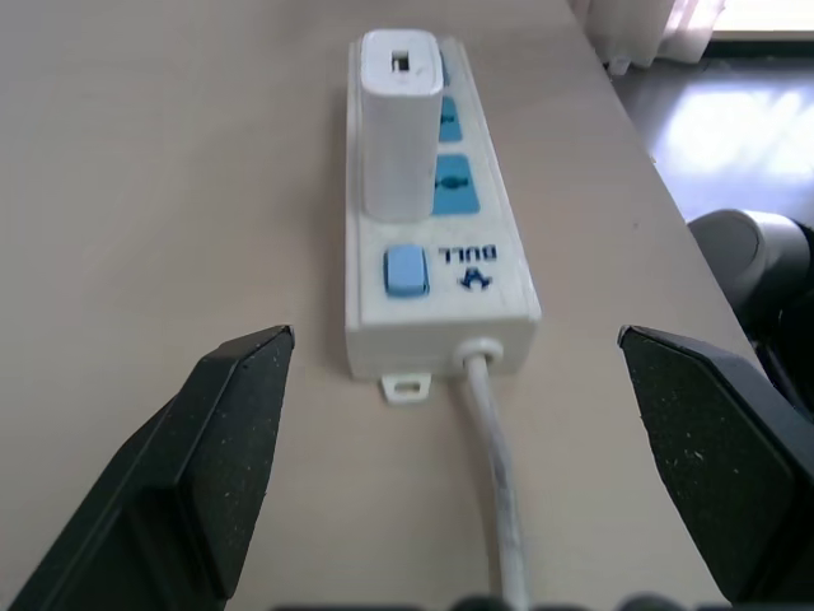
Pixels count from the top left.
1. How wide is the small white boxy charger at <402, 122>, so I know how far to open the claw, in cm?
2.4 cm, roughly.
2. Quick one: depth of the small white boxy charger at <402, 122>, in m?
The camera is 0.136 m from the small white boxy charger at <402, 122>.
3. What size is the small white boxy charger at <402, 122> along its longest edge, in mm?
57 mm, roughly.
